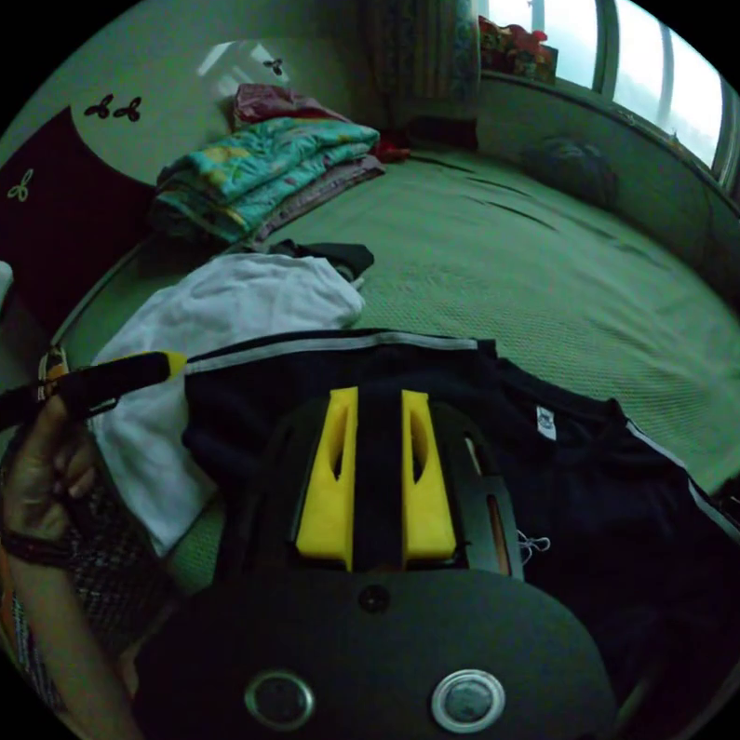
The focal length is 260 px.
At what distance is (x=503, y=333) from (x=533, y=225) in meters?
0.440

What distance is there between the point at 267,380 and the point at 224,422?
0.202 feet

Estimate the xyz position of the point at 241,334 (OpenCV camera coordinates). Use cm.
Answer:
(-14.7, -4.3, 27.9)

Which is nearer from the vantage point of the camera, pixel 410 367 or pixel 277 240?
pixel 410 367

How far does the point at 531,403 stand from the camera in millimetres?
251

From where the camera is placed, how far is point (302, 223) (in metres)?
0.552

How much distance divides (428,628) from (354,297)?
12.15 inches

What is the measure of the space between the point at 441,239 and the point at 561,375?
0.329 m

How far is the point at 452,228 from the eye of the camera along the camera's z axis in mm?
485

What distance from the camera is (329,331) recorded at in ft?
0.930

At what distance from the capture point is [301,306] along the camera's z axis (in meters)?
0.292

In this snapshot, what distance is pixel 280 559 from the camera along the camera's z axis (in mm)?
52

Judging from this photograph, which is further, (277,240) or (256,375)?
(277,240)

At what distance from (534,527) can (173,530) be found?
1.231 feet

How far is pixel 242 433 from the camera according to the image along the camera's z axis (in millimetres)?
236

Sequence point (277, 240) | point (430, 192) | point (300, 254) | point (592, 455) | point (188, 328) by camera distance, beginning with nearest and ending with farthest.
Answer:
point (592, 455) < point (188, 328) < point (300, 254) < point (277, 240) < point (430, 192)

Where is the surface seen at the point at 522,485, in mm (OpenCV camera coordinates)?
(145, 106, 204)

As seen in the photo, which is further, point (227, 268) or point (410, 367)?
point (227, 268)

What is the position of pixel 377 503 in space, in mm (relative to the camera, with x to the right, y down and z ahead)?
(6, 116, 209)

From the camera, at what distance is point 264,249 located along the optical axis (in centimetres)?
40.7

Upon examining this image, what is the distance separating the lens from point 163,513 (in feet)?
0.689

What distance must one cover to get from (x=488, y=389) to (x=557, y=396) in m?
0.094

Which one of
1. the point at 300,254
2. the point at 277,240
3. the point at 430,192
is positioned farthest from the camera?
the point at 430,192
